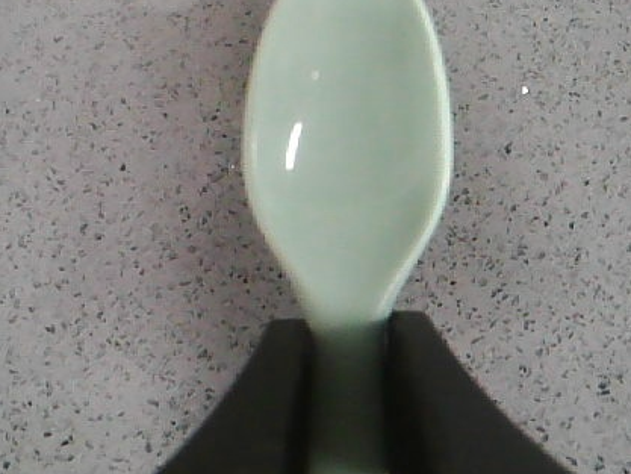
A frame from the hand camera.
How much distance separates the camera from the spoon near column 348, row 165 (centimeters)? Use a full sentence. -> The spoon near column 348, row 165 lies at roughly 12.4 cm from the camera.
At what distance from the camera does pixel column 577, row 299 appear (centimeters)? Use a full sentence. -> The depth of pixel column 577, row 299 is 25.8 cm.
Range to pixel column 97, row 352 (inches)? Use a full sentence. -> The distance from the camera to pixel column 97, row 352 is 10.5 in.
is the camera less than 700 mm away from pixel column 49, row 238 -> yes
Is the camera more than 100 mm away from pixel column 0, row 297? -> yes
